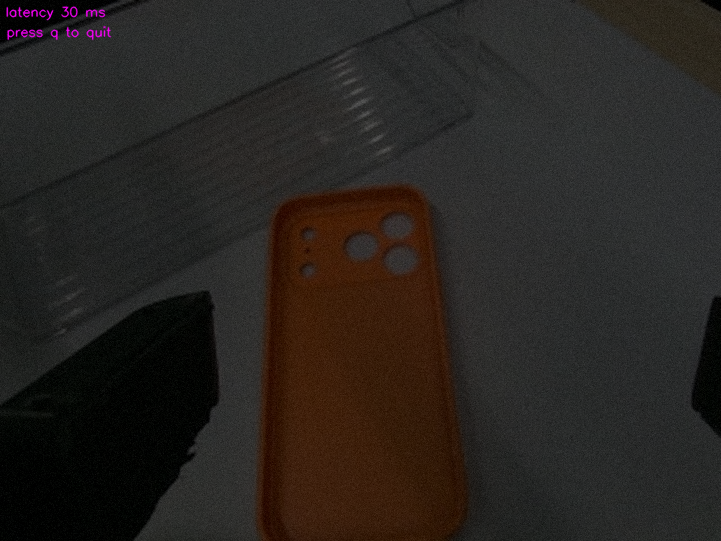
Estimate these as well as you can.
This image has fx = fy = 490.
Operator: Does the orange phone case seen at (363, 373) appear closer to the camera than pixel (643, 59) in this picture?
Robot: yes
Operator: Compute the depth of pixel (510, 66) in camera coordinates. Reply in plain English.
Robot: 28.9 cm from the camera.
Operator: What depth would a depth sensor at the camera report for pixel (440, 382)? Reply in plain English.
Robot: The depth is 19.8 cm.
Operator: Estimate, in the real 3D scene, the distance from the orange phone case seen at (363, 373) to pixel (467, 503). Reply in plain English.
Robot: ~6.4 cm
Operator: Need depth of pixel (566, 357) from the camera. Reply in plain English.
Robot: Approximately 19.5 cm.
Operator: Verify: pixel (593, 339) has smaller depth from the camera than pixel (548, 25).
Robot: yes
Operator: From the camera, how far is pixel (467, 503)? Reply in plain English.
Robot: Somewhere near 17.4 cm.
